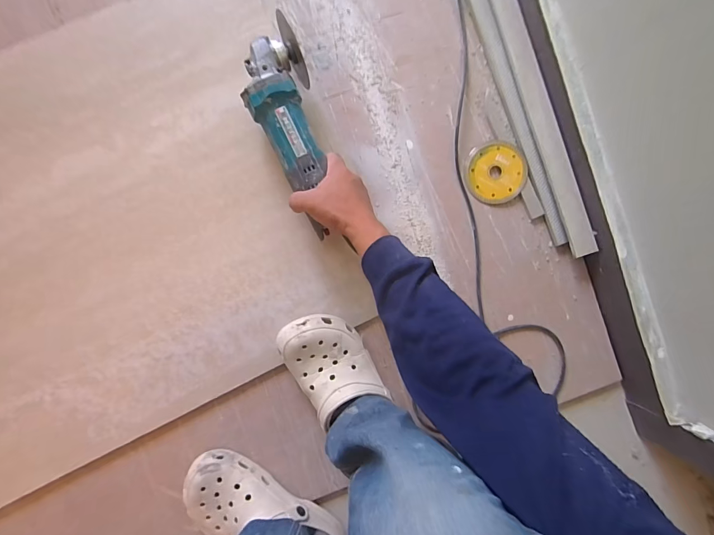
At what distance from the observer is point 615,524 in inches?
7.36

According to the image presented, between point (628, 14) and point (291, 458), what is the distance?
78.4 cm

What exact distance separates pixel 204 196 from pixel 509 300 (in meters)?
0.514

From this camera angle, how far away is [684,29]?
408mm

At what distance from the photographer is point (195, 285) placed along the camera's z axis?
1.753ft

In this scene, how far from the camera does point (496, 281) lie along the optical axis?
598 millimetres

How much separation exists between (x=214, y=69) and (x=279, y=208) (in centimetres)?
21.7

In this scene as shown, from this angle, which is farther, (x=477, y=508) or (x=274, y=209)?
(x=274, y=209)

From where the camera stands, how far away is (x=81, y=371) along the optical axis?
0.525 m

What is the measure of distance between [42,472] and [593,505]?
28.09 inches

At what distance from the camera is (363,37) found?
583mm

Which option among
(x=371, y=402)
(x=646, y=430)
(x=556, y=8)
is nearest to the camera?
(x=371, y=402)

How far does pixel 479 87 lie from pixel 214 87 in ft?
1.380

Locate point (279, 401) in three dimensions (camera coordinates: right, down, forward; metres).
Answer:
(-0.125, 0.216, 0.575)

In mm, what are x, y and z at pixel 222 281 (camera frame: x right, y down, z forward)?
(-203, 21, 540)

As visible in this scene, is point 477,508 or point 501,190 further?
point 501,190

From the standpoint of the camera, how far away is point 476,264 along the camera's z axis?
59.5 cm

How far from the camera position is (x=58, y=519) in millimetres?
551

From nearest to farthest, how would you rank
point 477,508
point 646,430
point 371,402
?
point 477,508 < point 371,402 < point 646,430

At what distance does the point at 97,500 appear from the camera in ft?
1.826

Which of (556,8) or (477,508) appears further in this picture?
(556,8)

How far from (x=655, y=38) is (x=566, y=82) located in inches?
4.08

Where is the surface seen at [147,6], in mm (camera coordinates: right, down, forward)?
(-290, -361, 496)
